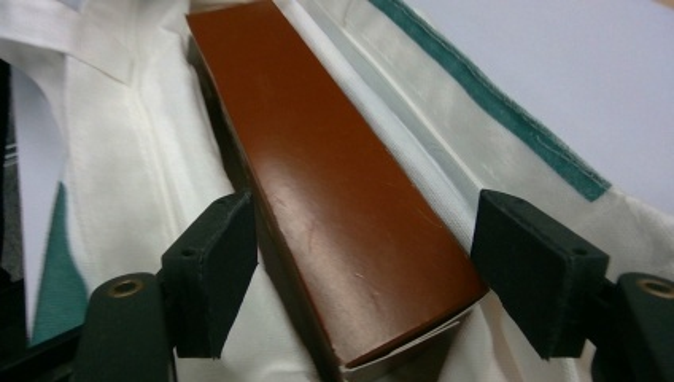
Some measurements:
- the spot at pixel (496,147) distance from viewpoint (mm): 135
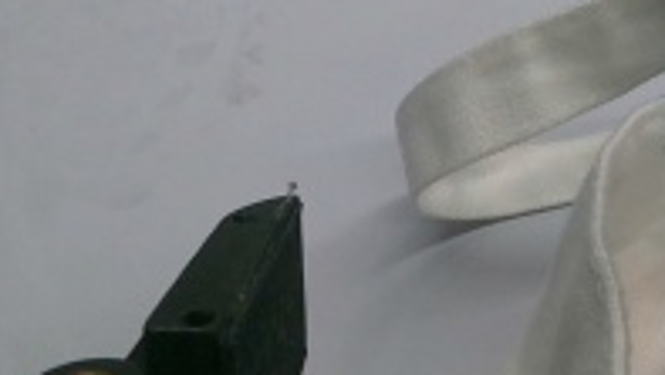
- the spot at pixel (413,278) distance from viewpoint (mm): 192
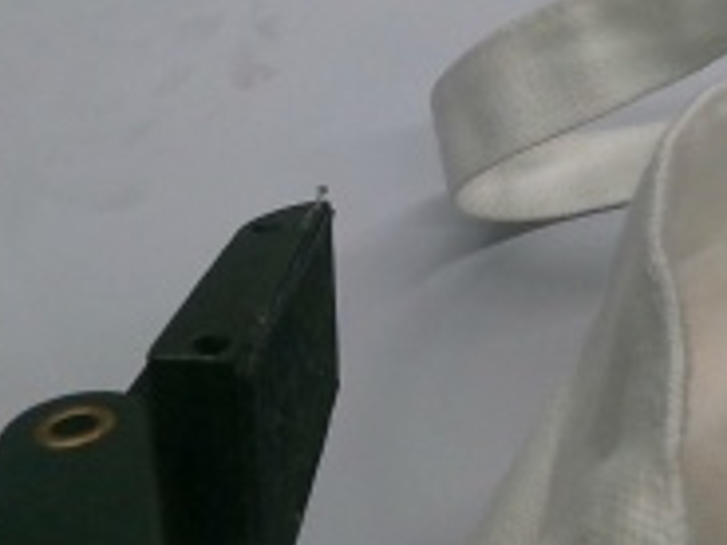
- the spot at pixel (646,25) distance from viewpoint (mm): 142
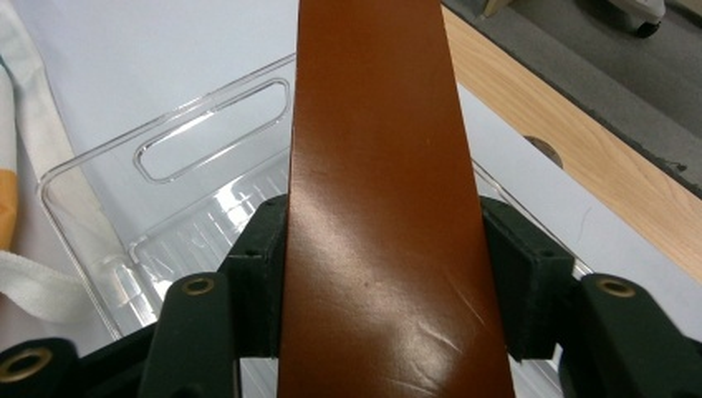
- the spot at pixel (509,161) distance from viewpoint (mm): 261
